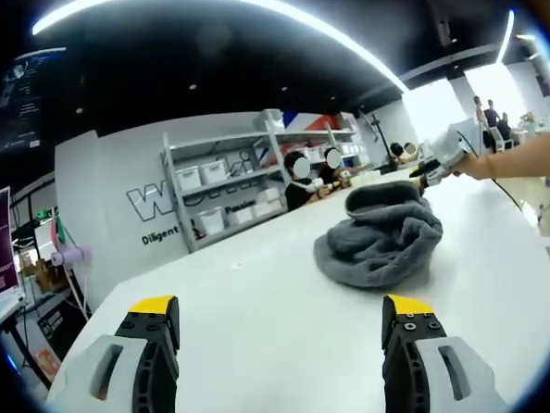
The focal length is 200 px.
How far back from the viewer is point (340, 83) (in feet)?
11.18

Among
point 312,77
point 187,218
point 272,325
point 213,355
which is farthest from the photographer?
point 312,77

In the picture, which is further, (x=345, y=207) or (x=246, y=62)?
(x=246, y=62)

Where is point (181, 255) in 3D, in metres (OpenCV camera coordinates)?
(-1.280, 0.650, 2.396)

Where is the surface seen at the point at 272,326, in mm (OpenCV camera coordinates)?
(-3, 134, 191)

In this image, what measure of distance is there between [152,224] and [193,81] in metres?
2.02

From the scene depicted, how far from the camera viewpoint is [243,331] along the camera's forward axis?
19.5cm

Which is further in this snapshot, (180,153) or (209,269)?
(180,153)

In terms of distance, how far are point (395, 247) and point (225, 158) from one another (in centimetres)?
305.7

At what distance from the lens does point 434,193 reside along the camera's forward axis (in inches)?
17.74

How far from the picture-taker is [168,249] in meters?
2.31

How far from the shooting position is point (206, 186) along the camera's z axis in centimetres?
211.3

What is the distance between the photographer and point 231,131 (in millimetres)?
3170

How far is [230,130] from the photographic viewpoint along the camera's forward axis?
3151 millimetres

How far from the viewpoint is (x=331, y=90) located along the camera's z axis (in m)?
3.60

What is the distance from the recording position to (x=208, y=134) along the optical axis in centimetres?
291.5

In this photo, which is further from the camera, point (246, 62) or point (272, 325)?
point (246, 62)

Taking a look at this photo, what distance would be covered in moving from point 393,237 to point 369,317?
0.387 feet

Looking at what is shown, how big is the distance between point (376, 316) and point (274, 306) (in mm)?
135

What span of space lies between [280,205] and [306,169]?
100.7 centimetres

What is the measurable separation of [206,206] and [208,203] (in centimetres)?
6.2

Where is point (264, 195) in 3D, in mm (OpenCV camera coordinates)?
(-148, -148, 2730)

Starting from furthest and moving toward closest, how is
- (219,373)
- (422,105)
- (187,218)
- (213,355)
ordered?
1. (422,105)
2. (187,218)
3. (213,355)
4. (219,373)
